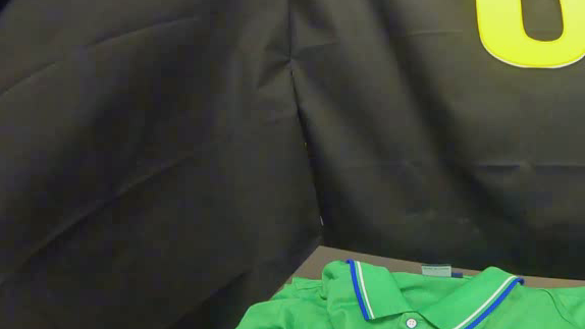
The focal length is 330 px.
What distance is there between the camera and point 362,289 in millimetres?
303

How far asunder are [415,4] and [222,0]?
0.490 m

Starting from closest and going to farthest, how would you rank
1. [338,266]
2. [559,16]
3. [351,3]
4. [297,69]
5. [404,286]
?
[404,286] < [338,266] < [559,16] < [351,3] < [297,69]

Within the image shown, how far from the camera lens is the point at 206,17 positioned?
29.15 inches

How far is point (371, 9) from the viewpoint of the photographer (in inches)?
30.88

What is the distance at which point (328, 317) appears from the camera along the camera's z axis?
30.3 cm

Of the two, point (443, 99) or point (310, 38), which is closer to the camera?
point (443, 99)

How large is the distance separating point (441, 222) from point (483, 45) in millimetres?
568

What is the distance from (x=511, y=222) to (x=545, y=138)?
0.284 metres

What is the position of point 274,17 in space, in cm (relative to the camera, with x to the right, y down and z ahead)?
(-9.2, -46.0, 85.4)

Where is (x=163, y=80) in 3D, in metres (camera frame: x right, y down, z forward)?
(-0.313, -0.218, 0.701)

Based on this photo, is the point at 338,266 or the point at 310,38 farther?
the point at 310,38

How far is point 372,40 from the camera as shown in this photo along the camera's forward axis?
31.66 inches

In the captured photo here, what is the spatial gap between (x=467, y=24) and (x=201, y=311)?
1041mm

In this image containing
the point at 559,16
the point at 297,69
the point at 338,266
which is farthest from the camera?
the point at 297,69

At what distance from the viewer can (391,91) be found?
2.695 feet

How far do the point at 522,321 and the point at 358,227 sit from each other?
0.767 m

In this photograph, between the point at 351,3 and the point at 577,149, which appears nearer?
the point at 577,149

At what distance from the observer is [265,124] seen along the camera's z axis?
2.870 feet

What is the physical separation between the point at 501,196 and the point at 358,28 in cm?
64.1

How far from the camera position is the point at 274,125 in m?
0.892

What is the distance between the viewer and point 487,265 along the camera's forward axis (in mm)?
795

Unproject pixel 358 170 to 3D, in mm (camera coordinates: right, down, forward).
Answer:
(180, 19, 909)
